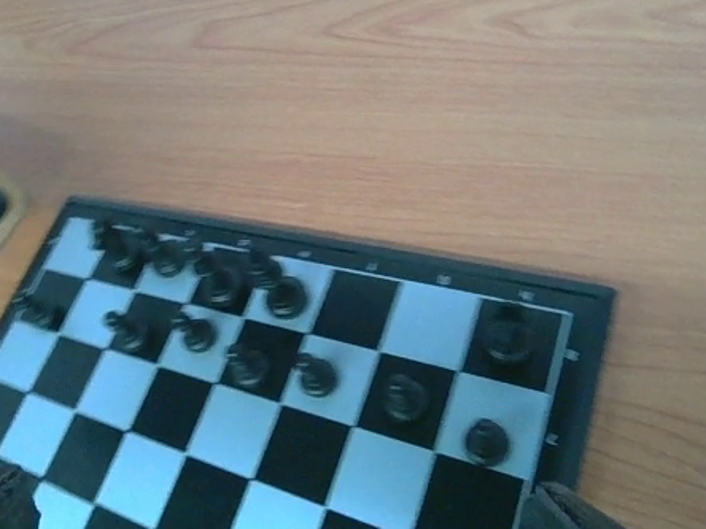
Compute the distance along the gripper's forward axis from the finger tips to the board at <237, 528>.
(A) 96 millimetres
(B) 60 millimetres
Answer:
A
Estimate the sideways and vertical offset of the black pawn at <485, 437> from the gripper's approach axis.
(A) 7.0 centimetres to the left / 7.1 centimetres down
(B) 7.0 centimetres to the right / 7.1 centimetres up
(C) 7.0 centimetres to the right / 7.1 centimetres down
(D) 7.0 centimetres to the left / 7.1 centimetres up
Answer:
C
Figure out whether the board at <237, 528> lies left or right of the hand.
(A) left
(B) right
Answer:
A
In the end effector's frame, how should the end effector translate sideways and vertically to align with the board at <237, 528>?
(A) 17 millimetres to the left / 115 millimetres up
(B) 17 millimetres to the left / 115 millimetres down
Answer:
B
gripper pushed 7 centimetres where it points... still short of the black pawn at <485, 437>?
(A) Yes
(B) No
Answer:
A
